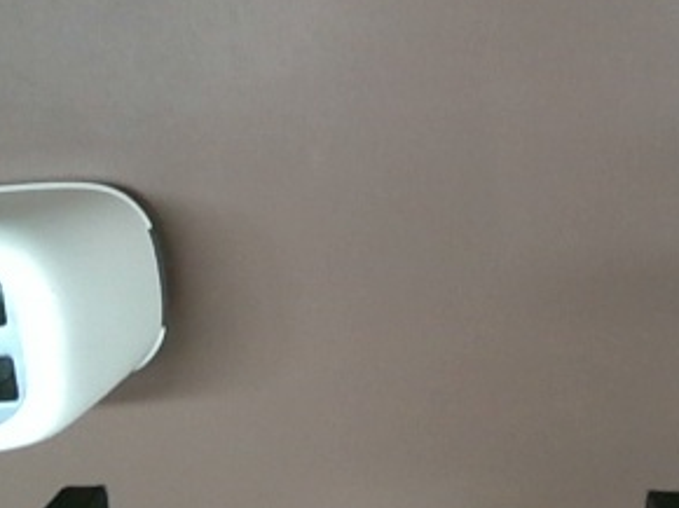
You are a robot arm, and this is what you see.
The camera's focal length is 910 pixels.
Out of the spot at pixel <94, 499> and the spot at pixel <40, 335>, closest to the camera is the spot at pixel <94, 499>.
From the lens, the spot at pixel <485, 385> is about 63 centimetres away.
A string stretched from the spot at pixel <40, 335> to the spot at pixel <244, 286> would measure 17 centimetres.
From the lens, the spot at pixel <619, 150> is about 59 centimetres away.
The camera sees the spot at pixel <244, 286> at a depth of 64 centimetres.
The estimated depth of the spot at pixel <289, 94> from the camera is 61 centimetres.
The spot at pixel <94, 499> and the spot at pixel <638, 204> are 51 centimetres apart.
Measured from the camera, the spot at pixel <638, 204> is 60 centimetres away.
